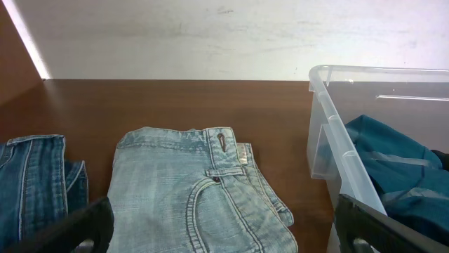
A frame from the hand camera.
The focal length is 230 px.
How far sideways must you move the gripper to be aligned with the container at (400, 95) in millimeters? 247 millimeters to the right.
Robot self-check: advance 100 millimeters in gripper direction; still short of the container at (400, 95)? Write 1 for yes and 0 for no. 1
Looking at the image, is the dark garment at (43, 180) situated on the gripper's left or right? Left.
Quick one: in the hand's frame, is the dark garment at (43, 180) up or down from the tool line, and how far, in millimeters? 99 millimeters down.
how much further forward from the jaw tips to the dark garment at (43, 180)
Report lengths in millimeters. 137 millimeters.
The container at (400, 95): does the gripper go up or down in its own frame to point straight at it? Down.
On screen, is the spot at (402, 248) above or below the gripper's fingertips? Below.
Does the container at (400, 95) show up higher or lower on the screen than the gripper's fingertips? Higher.
